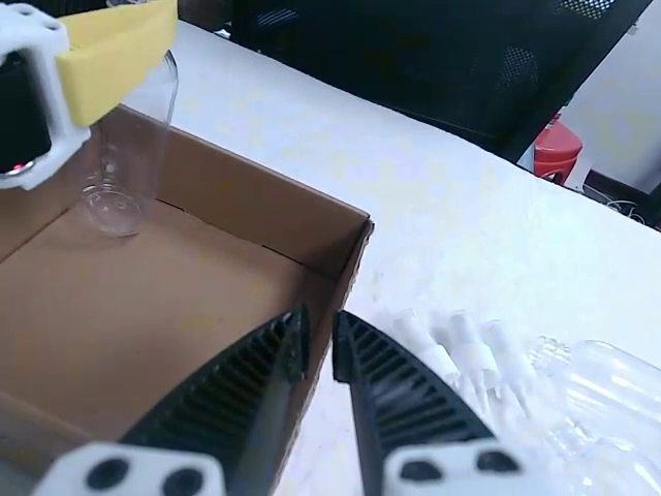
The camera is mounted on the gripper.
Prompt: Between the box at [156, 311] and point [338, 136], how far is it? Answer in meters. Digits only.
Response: 0.232

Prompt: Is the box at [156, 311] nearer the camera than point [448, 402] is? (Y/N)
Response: N.

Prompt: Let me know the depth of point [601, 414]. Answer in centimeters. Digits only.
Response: 25.7

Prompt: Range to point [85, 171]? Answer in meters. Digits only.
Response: 0.238

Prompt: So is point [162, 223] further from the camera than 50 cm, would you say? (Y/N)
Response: N.

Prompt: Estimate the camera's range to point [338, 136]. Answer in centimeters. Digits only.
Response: 39.8

